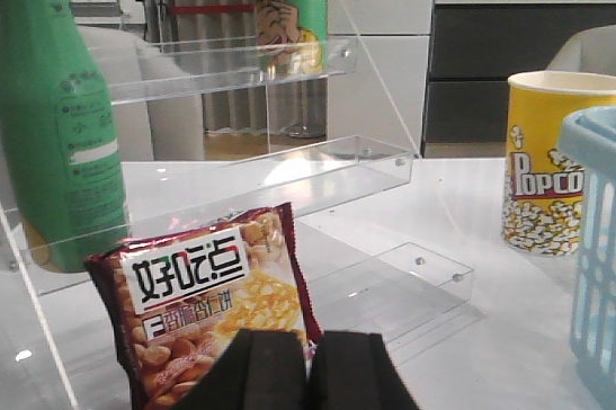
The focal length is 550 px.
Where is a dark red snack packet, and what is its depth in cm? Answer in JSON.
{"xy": [208, 304], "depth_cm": 35.0}
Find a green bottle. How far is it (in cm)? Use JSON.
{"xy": [55, 135], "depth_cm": 31.5}
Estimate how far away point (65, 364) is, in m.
0.432
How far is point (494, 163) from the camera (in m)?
0.902
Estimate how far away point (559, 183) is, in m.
0.556
